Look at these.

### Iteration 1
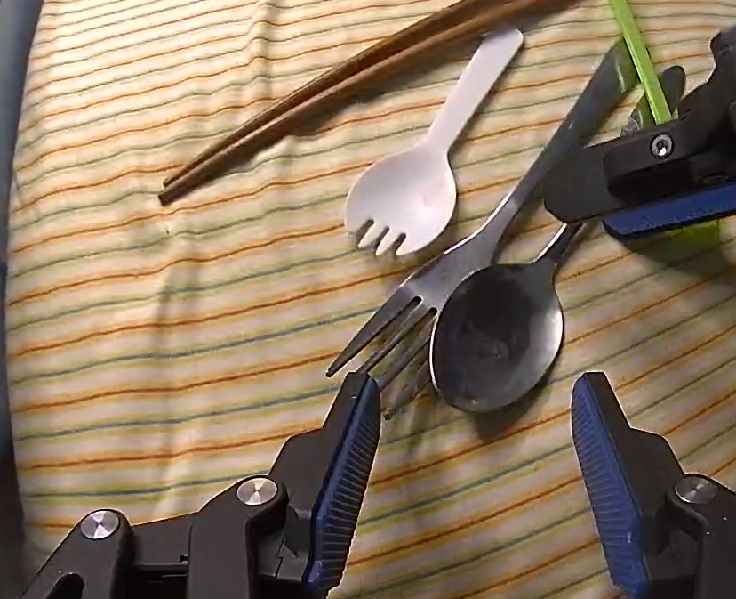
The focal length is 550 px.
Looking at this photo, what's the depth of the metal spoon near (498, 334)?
0.148 m
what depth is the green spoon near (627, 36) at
0.179 m

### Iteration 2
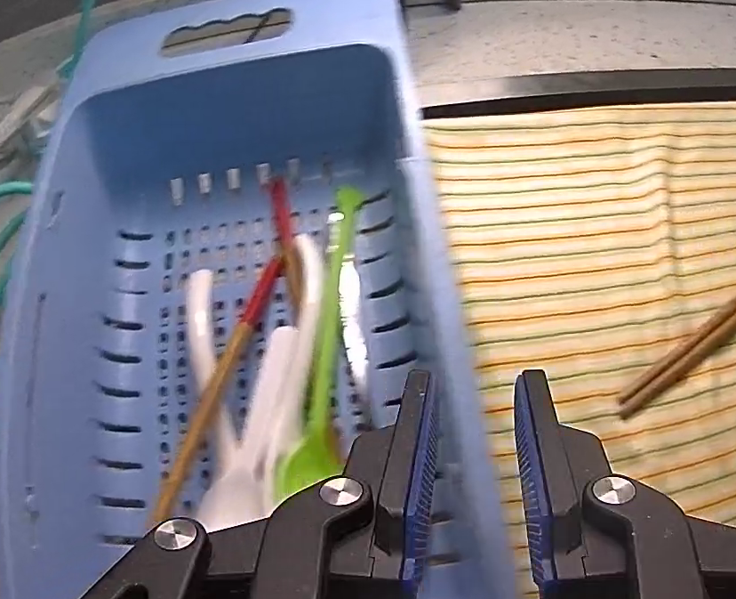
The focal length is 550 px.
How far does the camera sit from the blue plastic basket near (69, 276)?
0.219 m
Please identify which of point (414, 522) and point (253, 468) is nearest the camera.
Point (414, 522)
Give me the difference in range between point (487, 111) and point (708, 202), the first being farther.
0.081 m

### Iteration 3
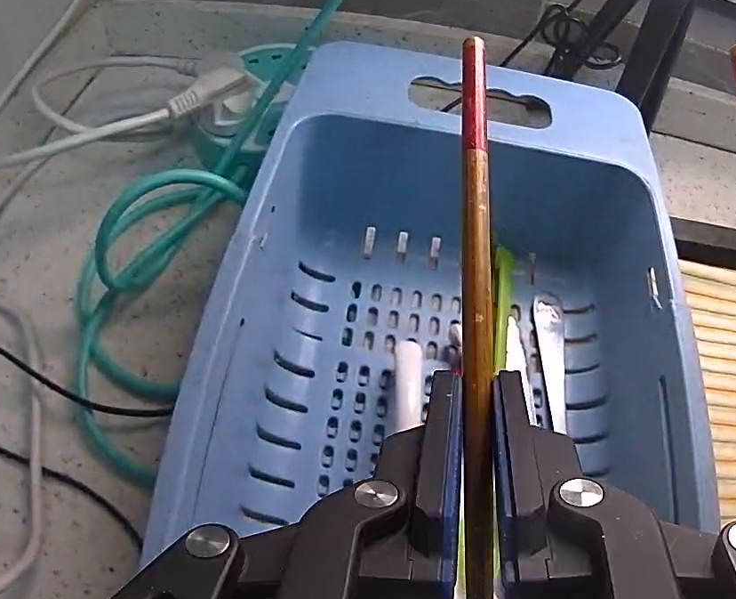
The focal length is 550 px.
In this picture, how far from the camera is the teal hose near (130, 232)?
0.299 m
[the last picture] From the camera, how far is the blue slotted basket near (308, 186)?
0.259 m
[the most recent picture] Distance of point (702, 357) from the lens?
0.230 m
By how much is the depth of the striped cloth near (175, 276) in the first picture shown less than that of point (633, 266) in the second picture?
0.057 m
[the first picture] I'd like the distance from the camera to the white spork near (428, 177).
0.166 m
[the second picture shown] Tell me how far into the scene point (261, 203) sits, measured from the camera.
0.280 m
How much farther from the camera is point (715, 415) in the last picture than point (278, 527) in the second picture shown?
0.136 m
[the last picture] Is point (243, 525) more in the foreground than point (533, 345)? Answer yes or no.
Yes
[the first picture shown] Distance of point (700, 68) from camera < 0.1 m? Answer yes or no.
No
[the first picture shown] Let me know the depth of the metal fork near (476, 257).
0.158 m
